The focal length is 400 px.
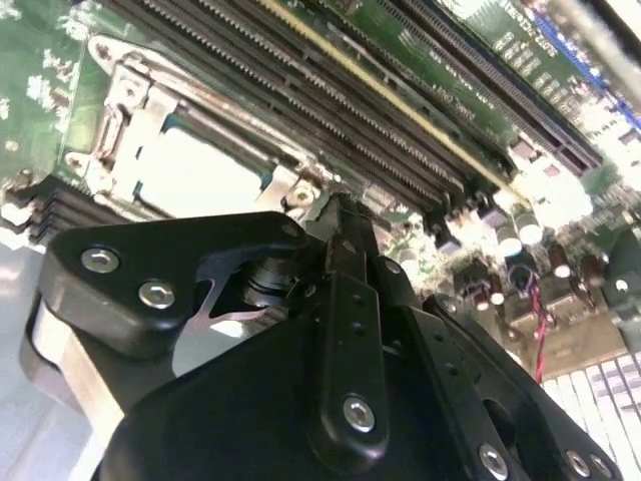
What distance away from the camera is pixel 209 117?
0.450ft

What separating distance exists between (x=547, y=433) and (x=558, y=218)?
9.9 cm

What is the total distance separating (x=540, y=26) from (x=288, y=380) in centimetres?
11.3

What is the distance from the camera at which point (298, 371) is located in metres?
0.074

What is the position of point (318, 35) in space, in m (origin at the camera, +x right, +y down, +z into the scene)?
(0.000, -0.058, 0.112)

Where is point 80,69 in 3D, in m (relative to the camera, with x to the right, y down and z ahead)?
(-0.081, -0.058, 0.134)

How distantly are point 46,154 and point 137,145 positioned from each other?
5.1 centimetres

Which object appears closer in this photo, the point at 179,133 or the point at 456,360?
the point at 456,360

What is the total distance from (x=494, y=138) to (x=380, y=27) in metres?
0.054

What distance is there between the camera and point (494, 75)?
0.358ft

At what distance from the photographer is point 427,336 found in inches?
3.49

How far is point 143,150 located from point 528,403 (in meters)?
0.145

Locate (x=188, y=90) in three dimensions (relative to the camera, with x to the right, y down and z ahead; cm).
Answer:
(-4.3, -4.9, 13.2)

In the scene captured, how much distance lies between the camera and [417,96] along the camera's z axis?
0.412 ft

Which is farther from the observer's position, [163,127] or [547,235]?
[547,235]

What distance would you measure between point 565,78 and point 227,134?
0.356ft

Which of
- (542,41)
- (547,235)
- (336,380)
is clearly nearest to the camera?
(336,380)

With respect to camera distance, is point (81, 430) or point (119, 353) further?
point (81, 430)

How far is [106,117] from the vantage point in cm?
14.1

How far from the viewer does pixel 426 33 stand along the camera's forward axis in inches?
4.10

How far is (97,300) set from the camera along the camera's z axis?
0.064m

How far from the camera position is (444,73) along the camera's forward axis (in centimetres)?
12.0

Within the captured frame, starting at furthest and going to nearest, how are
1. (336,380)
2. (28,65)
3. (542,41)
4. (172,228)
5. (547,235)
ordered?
(547,235) > (28,65) > (542,41) > (172,228) > (336,380)
